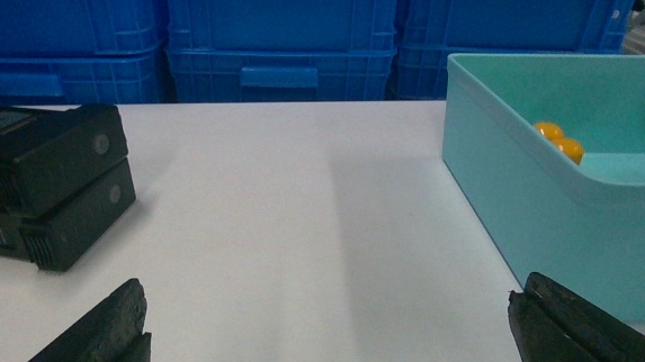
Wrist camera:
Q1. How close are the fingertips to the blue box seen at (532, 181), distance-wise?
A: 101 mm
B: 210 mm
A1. B: 210 mm

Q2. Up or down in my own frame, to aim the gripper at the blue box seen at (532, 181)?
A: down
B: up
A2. A: down

